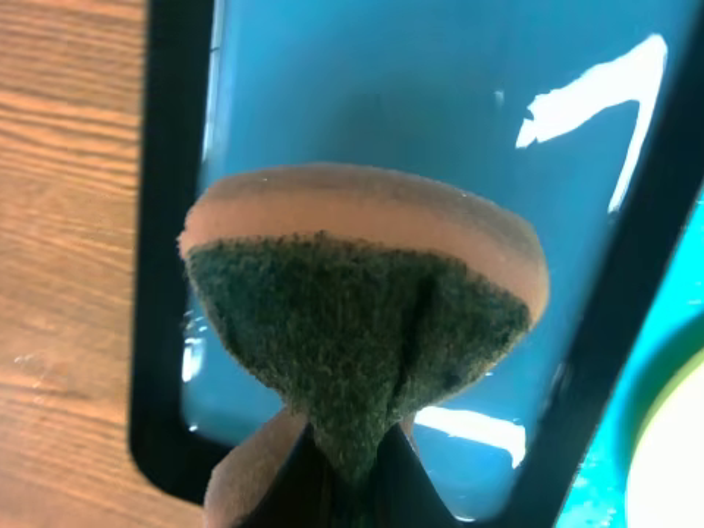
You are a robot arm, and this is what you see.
Find the real distance, not the image one, between the dark blue black-rimmed tray at pixel column 166, row 294 and the green-and-tan sponge at pixel column 364, row 307. 6.8 inches
Can you tell me whether the dark blue black-rimmed tray at pixel column 166, row 294 or point column 584, row 104 is closer to the camera? Point column 584, row 104
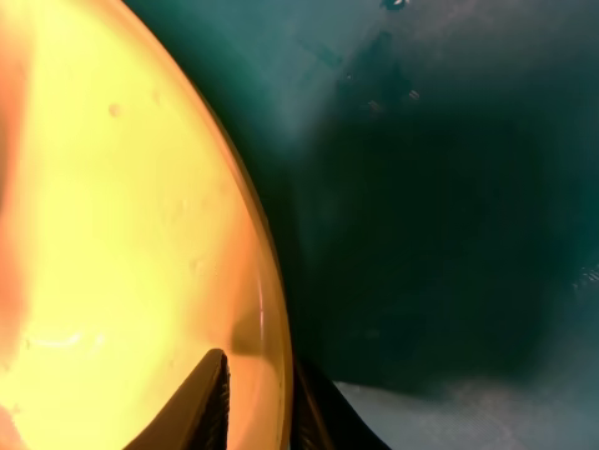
Find the real distance, not the image one, between the turquoise tray at pixel column 459, row 188 and the yellow-green plate at pixel column 48, row 225. 4.2 inches
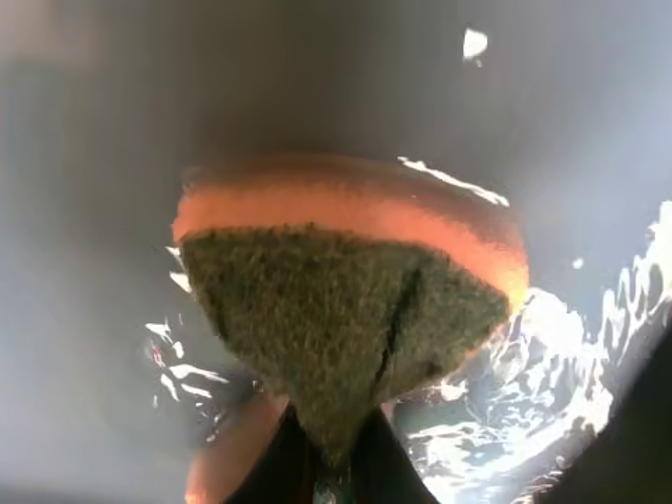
Find the real distance, not the image one, between the sponge at pixel column 345, row 301 and point column 308, row 419. 0.8 inches
